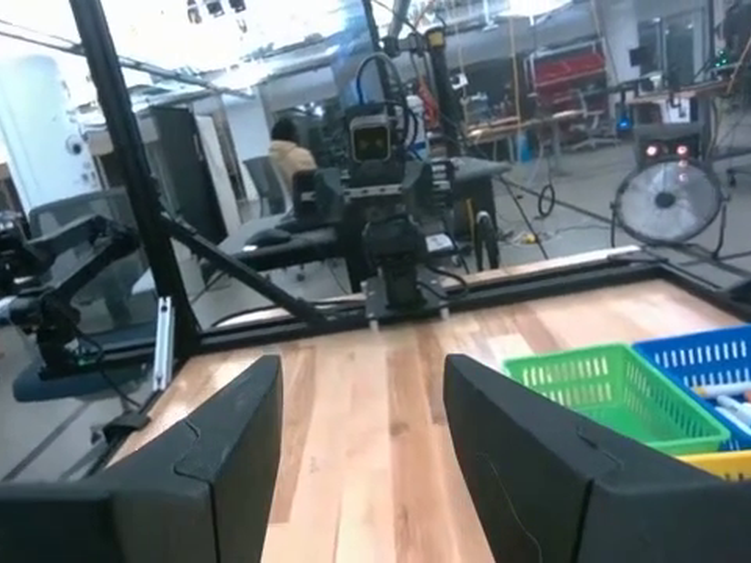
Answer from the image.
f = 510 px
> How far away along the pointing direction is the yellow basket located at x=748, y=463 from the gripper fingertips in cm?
around 14.8 cm
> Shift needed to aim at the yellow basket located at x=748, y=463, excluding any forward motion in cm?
right by 24.7 cm, down by 14.9 cm
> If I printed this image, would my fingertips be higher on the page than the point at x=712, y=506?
yes
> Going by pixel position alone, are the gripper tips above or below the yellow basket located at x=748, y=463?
above
